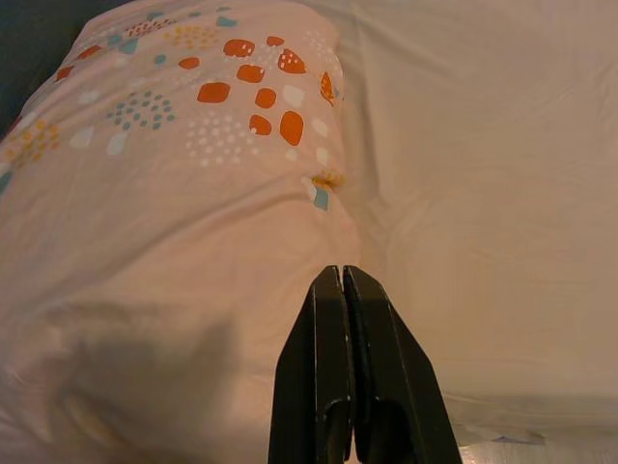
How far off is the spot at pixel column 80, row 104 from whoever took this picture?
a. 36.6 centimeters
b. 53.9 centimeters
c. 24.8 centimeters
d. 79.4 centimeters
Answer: a
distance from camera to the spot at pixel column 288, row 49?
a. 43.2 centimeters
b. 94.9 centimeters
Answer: a
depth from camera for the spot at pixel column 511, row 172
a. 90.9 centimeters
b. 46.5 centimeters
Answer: b
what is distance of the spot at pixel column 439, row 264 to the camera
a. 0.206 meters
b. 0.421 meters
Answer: b
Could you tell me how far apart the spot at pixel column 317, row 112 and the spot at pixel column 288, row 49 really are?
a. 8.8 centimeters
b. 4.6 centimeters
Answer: a
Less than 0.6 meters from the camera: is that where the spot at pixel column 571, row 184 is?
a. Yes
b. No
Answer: a
